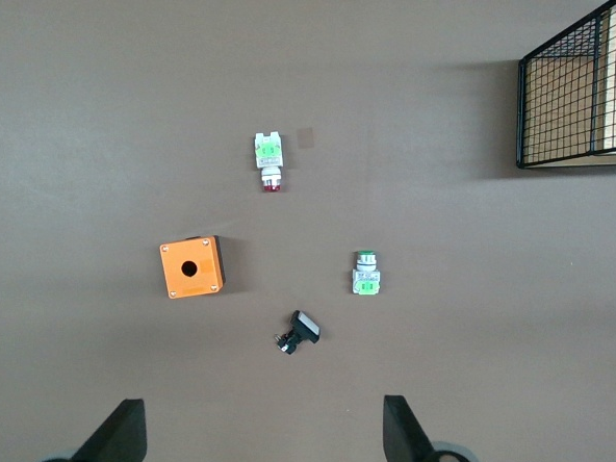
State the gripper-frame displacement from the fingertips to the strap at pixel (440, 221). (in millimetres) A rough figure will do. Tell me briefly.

I can't answer that: there isn't a strap in the photo.

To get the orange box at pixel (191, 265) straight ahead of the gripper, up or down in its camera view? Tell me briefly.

The answer is up.

